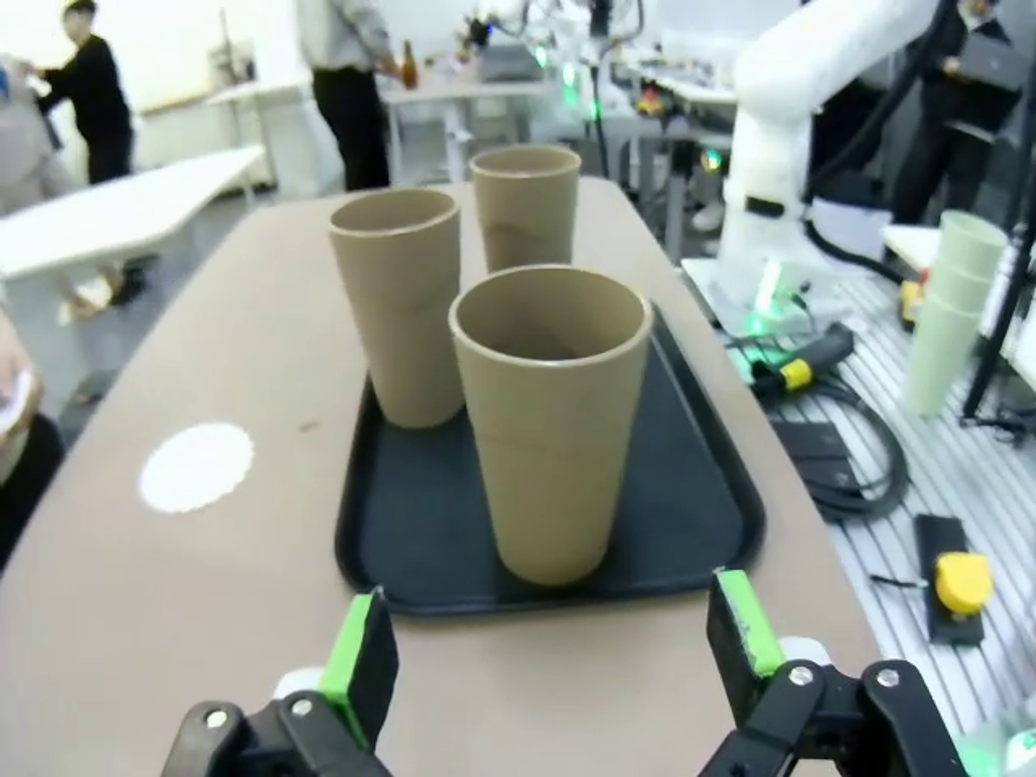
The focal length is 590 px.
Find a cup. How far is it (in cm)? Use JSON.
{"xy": [547, 339], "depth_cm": 29.8}
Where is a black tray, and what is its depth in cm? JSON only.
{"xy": [411, 538], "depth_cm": 35.3}
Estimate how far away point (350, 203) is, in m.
0.377
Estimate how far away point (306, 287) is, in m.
0.633
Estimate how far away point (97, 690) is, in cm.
25.5
